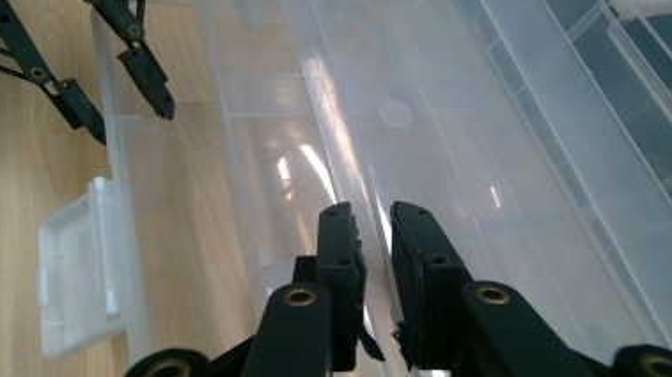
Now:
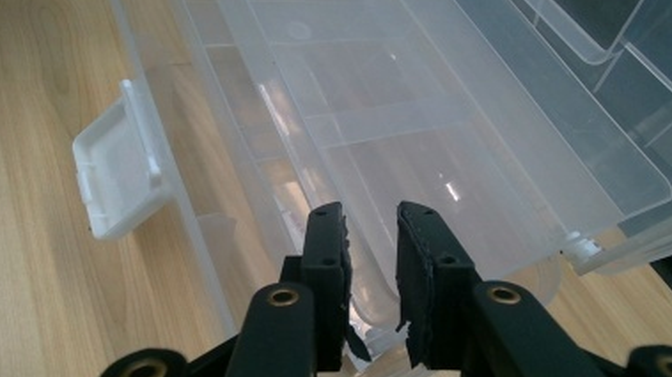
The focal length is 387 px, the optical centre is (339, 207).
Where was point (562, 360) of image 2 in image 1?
on the gripper
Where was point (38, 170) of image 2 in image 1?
[12, 228]
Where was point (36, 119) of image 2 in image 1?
[20, 164]
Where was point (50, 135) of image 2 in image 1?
[33, 184]
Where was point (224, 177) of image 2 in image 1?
[216, 247]
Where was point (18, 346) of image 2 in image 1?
out of view
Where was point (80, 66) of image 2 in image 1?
hidden
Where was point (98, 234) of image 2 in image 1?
[48, 352]
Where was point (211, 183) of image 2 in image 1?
[201, 253]
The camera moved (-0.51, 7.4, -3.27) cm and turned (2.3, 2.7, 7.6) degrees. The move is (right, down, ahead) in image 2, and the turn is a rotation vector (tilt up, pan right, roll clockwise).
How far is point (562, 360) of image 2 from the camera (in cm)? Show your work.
In image 1: it moves with the camera, so can't triangulate
Depth by eye ≈ 5.4 cm
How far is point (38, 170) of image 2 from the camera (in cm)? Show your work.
In image 1: (12, 228)
Lens distortion: small
Without the rotation = (12, 228) rotated by (-2.3, -2.7, -7.6) degrees = (-15, 291)
Shift in y = 291 - 170 = 121 px
Pixels from centre = 291 - 207 = 84 px
Depth = (focal length · move down - pixels from centre · move ahead) / shift = (387 · 7.4 - 84 · (-3.27)) / 121 = (2863.8 - (-274.68)) / 121 = 3138.48 / 121 = 25.9 cm
